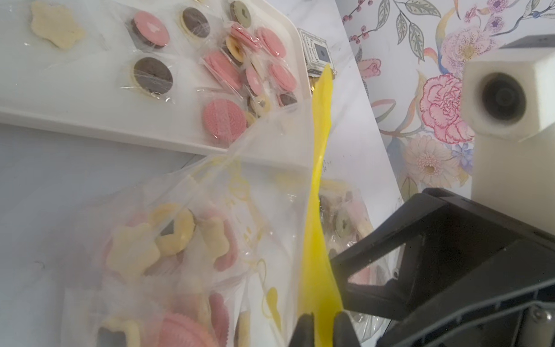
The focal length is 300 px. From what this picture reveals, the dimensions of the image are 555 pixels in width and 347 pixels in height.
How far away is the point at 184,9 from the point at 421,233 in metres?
0.314

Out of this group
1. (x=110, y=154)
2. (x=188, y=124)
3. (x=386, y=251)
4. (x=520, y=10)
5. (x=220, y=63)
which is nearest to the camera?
(x=386, y=251)

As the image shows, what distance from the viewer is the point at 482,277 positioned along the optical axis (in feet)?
0.327

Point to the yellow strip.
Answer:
(317, 185)

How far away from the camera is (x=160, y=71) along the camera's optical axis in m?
0.284

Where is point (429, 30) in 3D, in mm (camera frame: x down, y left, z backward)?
(-310, -353, -645)

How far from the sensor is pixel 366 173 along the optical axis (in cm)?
56.2

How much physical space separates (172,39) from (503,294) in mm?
318

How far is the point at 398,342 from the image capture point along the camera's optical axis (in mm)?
92

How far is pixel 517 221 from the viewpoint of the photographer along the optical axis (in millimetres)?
124

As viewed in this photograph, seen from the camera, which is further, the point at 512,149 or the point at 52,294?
the point at 52,294

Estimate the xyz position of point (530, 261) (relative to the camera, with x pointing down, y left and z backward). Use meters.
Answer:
(0.030, -0.093, -0.099)

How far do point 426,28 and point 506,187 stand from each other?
0.660m

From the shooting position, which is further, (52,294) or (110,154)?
(110,154)

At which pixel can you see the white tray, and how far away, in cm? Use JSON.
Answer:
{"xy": [85, 115], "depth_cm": 23.6}

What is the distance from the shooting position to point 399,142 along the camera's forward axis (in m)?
0.725

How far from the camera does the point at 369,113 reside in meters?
0.654

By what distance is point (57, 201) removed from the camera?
8.52 inches
